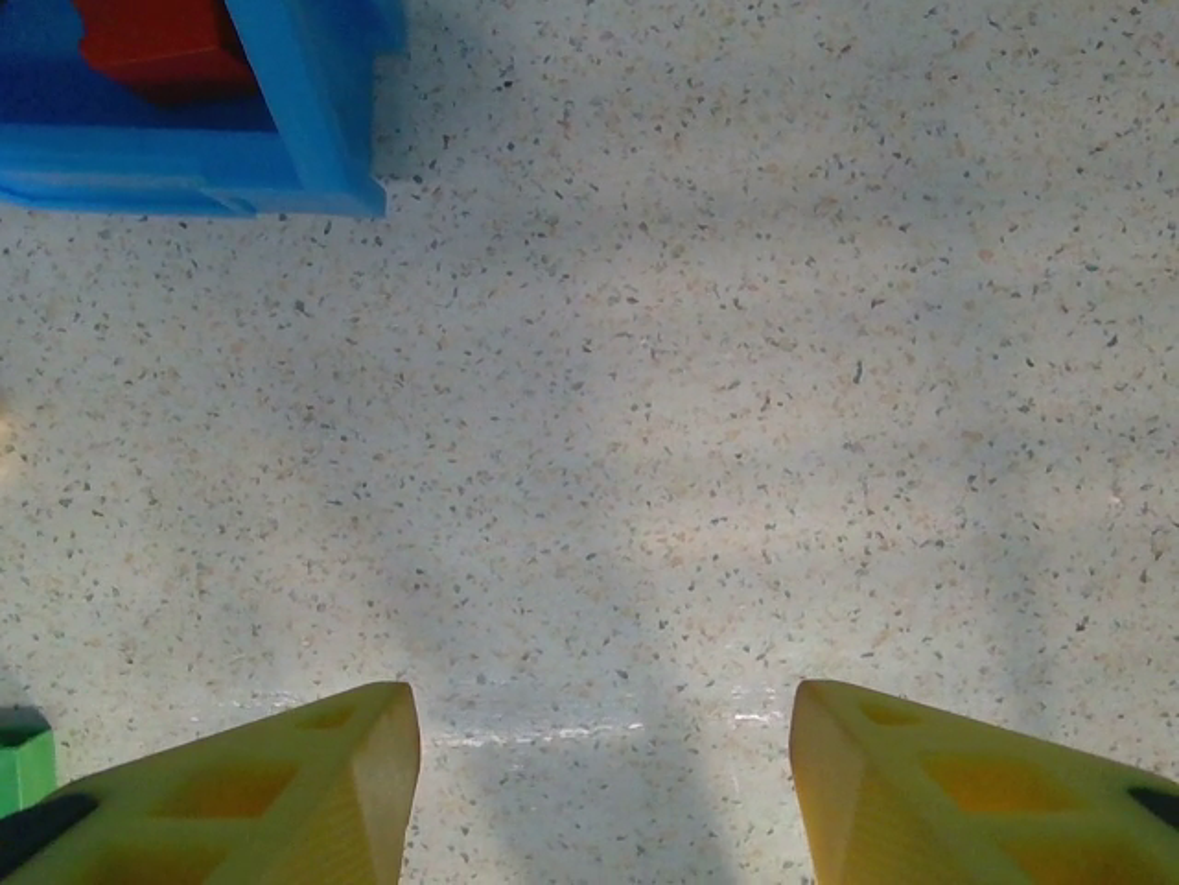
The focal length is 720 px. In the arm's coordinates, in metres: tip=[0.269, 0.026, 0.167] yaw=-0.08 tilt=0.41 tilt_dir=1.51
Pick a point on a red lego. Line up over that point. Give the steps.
Red lego: at (174, 50)
Spot straight below the gripper: (604, 528)
Error right in the image ~ -0.122 m
Error up in the image ~ 0.146 m
Image right, in the arm's axes = (cos(yaw), sin(yaw)) = (cos(-0.08), sin(-0.08)) = (0.997, -0.080)
Image up, in the arm's axes = (-sin(yaw), cos(yaw)) = (0.080, 0.997)
Move = error right * image right + error up * image up = -0.122 * (0.997, -0.080) + 0.146 * (0.080, 0.997) = (-0.110, 0.155) m
Target = tip + move = (0.269, 0.026) + (-0.110, 0.155) = (0.159, 0.181) m
Distance to move = sqrt((-0.110)**2 + 0.155**2) = 0.190 m
Lined up to begin with (within 0.02 m)? 0.190 >= 0.02, so no
